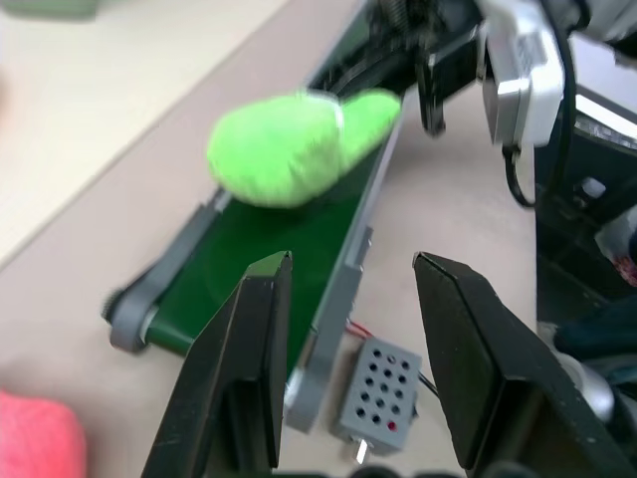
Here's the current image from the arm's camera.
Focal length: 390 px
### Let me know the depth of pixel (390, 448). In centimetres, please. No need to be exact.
Roughly 22 centimetres from the viewpoint.

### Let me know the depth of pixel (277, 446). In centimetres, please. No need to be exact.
Close to 7 centimetres.

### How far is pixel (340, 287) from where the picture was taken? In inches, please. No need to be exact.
Depth: 9 inches.

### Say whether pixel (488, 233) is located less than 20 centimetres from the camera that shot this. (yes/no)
No.

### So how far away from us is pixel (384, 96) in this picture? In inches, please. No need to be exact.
It's roughly 8 inches from the lens.

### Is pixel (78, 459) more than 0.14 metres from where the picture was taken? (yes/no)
Yes.

